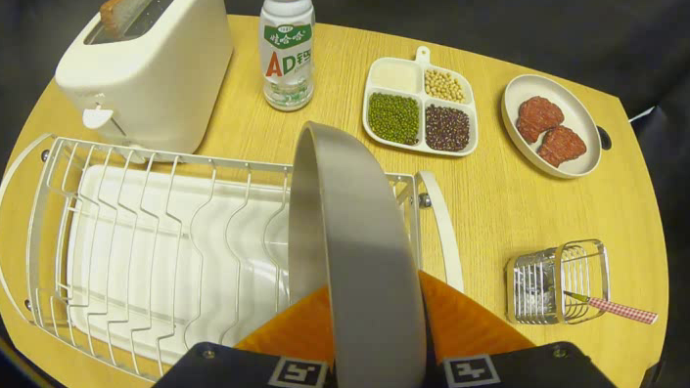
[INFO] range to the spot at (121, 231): 29.7cm.
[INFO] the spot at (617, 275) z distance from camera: 35.0cm.
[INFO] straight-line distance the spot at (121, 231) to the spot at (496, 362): 37.1cm.
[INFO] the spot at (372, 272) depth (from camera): 8.8cm.
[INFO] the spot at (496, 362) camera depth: 6.6cm.
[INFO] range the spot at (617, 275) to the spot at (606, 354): 15.1cm.
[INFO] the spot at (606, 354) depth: 29.3cm.
